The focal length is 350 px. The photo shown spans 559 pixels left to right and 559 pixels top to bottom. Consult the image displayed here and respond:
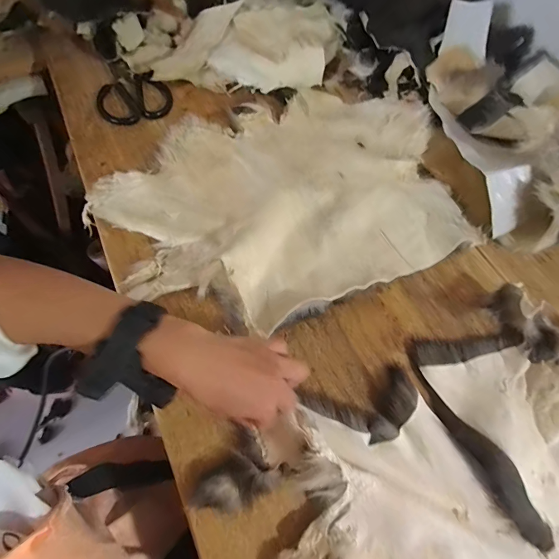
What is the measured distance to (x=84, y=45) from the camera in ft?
1.932

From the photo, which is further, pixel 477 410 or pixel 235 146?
pixel 235 146

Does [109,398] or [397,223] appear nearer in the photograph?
[397,223]

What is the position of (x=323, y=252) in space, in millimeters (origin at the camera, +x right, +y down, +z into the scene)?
(53, -33, 427)

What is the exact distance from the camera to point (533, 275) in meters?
0.448

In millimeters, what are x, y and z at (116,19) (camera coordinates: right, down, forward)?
(-255, -408, 549)

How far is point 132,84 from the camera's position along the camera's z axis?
1.850ft

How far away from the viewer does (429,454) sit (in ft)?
1.063

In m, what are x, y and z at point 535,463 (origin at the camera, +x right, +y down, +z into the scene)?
(0.230, 0.165, 0.315)

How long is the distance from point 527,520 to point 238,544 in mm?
246

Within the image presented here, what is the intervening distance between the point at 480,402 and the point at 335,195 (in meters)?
0.290

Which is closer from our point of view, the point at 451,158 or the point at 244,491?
the point at 244,491

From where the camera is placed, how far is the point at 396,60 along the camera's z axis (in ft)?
1.872

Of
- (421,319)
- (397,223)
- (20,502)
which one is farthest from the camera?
(397,223)

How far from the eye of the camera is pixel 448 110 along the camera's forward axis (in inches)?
22.27

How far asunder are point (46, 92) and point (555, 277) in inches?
34.05

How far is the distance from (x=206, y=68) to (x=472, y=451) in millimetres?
626

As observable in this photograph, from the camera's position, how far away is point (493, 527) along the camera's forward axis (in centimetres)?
30.3

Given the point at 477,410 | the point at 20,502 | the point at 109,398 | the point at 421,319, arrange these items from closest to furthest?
the point at 20,502, the point at 477,410, the point at 421,319, the point at 109,398

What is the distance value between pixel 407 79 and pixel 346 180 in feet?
0.848

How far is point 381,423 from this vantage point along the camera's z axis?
1.085 feet

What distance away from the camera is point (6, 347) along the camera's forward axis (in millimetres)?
264

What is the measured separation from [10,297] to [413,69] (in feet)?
2.116
